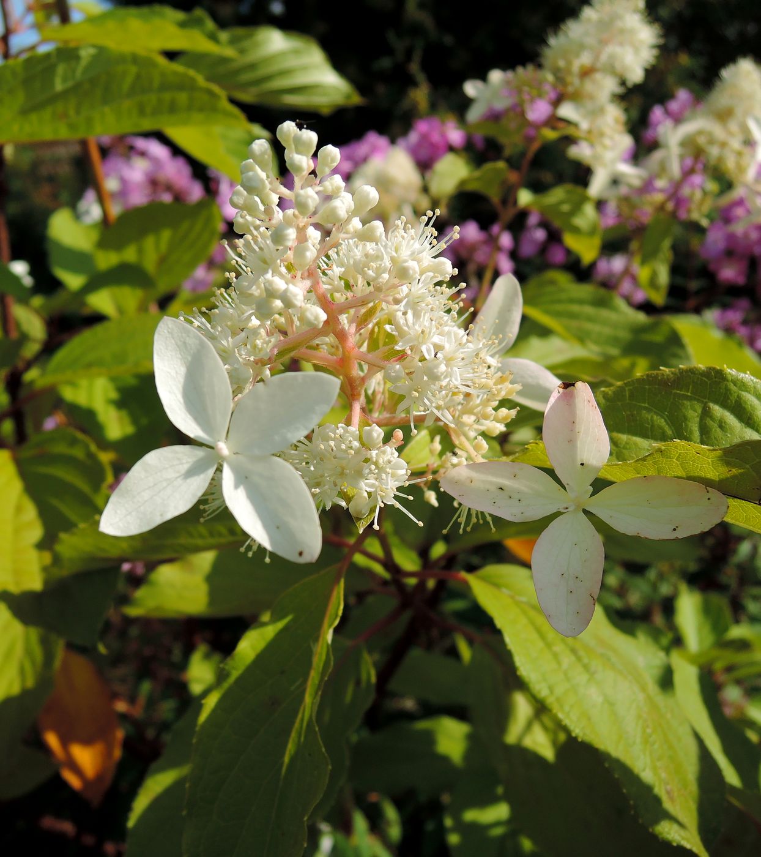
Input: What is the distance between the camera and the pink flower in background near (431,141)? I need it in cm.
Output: 34.0
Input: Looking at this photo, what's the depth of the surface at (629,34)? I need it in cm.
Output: 24.4
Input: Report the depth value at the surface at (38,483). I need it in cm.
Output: 20.1
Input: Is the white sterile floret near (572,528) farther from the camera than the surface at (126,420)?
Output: No.
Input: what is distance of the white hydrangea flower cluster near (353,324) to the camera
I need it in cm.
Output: 15.2
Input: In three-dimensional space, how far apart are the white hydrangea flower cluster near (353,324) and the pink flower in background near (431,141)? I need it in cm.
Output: 20.5
